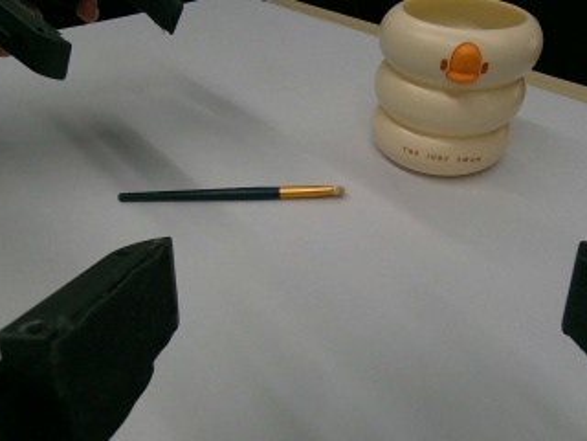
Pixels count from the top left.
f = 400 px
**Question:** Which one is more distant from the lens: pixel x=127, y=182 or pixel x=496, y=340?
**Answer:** pixel x=127, y=182

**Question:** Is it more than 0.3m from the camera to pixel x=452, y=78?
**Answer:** no

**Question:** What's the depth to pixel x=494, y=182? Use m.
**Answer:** about 0.271m

